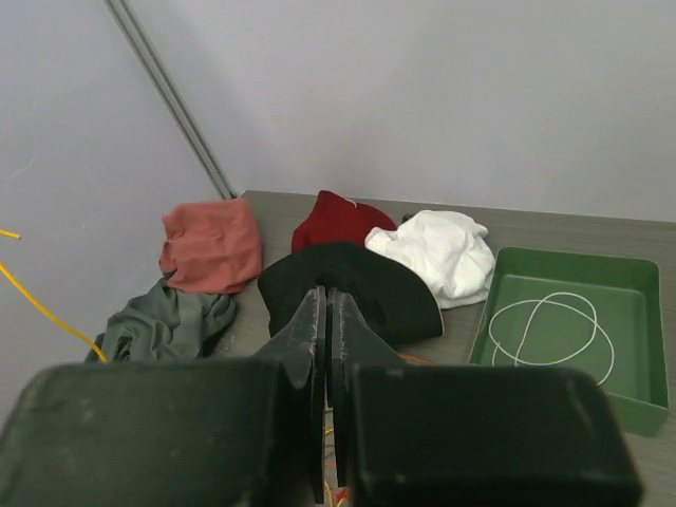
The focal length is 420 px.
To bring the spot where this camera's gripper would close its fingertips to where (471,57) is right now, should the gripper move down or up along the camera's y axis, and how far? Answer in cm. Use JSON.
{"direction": "up", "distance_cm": 27.9}

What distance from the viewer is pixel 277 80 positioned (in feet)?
2.355

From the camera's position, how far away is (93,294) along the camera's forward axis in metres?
0.778

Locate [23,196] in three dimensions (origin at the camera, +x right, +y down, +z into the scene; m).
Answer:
(-0.510, -0.090, 0.660)

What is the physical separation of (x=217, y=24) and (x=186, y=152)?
304 mm

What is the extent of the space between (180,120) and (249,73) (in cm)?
22.9

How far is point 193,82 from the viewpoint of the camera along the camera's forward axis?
81.1 cm

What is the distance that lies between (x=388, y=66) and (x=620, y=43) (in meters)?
0.289

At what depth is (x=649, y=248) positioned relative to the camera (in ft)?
1.860

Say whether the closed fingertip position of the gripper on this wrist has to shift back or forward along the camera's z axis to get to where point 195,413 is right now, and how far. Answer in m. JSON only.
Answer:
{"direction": "back", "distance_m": 0.117}

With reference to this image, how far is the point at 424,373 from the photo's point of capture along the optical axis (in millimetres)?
34

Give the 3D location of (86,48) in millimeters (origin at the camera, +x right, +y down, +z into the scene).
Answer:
(-437, -353, 705)

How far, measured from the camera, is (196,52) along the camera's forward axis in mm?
750

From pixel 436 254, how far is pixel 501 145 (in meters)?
0.197

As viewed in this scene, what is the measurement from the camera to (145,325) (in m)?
0.625

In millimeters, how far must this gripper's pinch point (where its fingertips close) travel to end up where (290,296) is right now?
438

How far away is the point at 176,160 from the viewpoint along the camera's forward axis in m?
0.890

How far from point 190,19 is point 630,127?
0.696 m

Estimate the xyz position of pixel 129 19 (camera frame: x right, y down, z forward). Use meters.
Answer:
(-0.382, -0.424, 0.742)

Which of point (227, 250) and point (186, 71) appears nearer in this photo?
point (227, 250)

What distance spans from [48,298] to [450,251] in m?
0.681

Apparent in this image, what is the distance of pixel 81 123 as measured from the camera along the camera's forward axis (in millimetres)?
717

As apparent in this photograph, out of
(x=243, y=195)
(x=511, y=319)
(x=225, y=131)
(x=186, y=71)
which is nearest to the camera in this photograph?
(x=511, y=319)

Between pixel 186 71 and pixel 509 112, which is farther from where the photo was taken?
pixel 186 71

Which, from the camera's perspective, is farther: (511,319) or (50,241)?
(50,241)

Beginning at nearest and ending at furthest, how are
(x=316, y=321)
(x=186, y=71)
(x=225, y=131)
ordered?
1. (x=316, y=321)
2. (x=186, y=71)
3. (x=225, y=131)

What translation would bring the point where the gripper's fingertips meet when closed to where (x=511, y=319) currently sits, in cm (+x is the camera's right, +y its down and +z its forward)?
(23.2, 7.1, 39.9)
